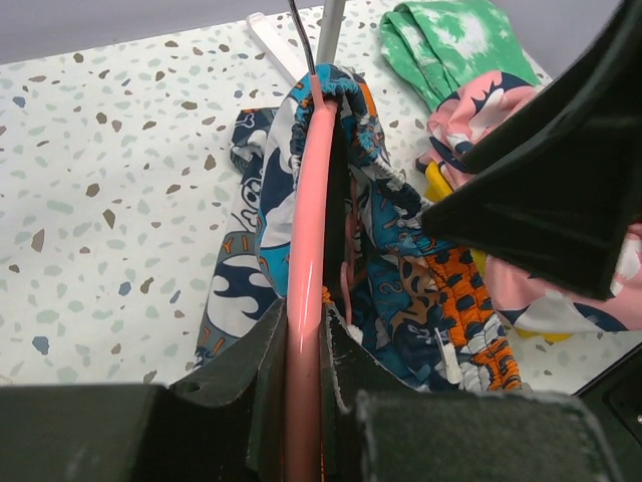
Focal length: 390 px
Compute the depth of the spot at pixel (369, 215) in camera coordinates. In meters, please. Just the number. 0.240
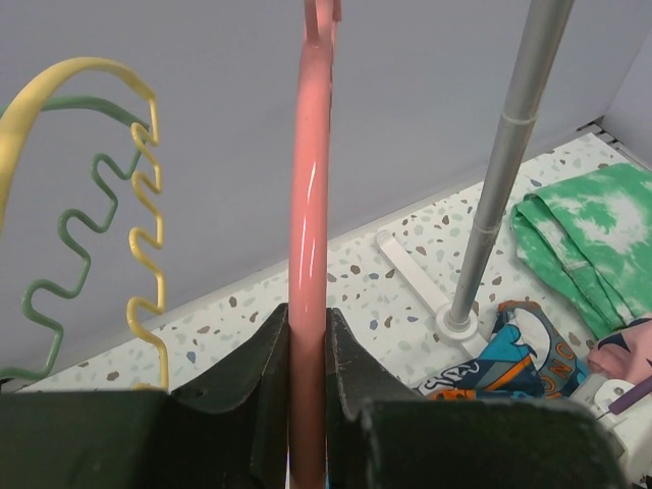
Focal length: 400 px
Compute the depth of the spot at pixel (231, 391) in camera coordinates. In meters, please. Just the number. 0.072
